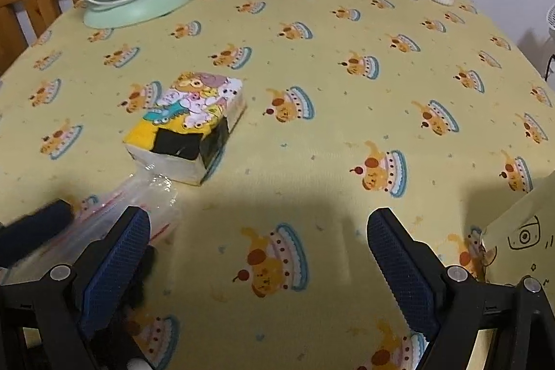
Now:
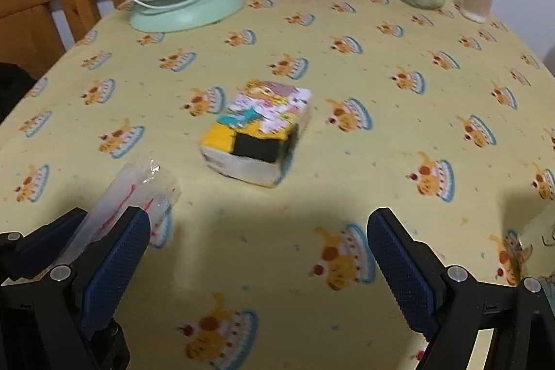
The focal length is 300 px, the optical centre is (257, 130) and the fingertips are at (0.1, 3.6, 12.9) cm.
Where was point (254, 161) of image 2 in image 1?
[173, 158]
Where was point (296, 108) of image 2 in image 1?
[224, 99]
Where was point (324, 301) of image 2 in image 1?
[249, 309]
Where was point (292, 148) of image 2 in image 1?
[222, 142]
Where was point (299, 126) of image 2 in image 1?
[227, 119]
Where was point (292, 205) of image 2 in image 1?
[218, 204]
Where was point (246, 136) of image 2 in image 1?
[168, 131]
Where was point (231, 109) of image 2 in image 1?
[158, 104]
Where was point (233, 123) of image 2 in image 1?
[157, 118]
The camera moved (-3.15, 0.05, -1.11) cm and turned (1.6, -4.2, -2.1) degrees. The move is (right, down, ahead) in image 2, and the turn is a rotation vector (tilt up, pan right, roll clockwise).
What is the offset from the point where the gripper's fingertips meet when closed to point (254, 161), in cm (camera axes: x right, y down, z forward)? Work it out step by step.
Same point in image 1: (173, 158)
Lens distortion: small
With the camera's turn undone = (173, 158) rotated by (-1.6, 4.2, 2.1) degrees = (195, 163)
Shift in x = 195 − 254 = -59 px
Pixels from centre = 195 − 257 = -62 px
Depth = (focal length × move right − pixels from centre × move ahead) / shift = (300 × (-3.15) − (-62) × (-1.11)) / (-59) = (-945 − 68.82) / (-59) = -1013.82 / (-59) = 17.2 cm
Right of the camera = (x − centre x) × depth / focal length = (254 − 257) × 17.2 / 300 = -0.2 cm
Down from the camera = (y − centre y) × depth / focal length = (161 − 130) × 17.2 / 300 = 1.8 cm
From the fingertips = (right, down, depth) − fingertips = (-0.2, 1.8, 17.2) − (0.1, 3.6, 12.9) = (-0.3, -1.8, 4.3) cm
Would closing now pinch that exact spot? no
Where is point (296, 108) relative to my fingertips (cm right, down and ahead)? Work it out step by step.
Same point in image 1: (224, 99)
Lens distortion: small
With the camera's turn undone = (224, 99) rotated by (-1.6, 4.2, 2.1) degrees = (247, 107)
Shift in x = 247 − 296 = -49 px
Pixels from centre = 247 − 257 = -10 px
Depth = (focal length × move right − pixels from centre × move ahead) / shift = (300 × (-3.15) − (-10) × (-1.11)) / (-49) = (-945 − 11.1) / (-49) = -956.1 / (-49) = 19.5 cm
Right of the camera = (x − centre x) × depth / focal length = (296 − 257) × 19.5 / 300 = 2.5 cm
Down from the camera = (y − centre y) × depth / focal length = (108 − 130) × 19.5 / 300 = -1.4 cm
From the fingertips = (right, down, depth) − fingertips = (2.5, -1.4, 19.5) − (0.1, 3.6, 12.9) = (2.4, -5.0, 6.6) cm
Would closing now pinch that exact spot? no
